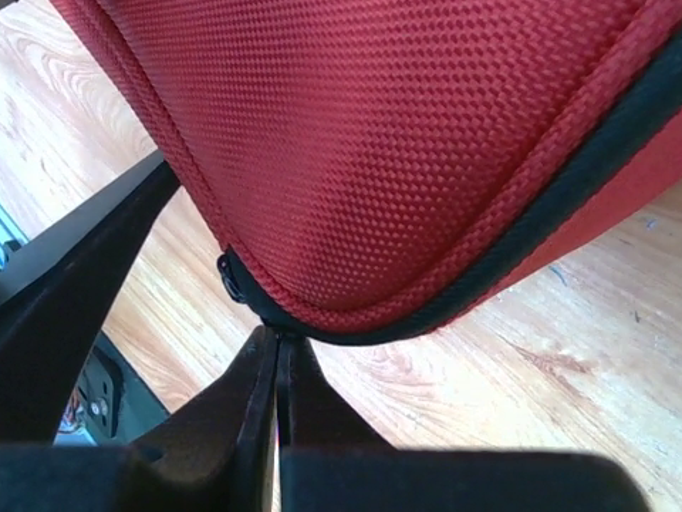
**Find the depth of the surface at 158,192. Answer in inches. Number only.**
5.9

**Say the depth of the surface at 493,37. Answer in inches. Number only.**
3.5

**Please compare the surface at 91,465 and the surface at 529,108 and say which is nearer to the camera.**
surface at 91,465

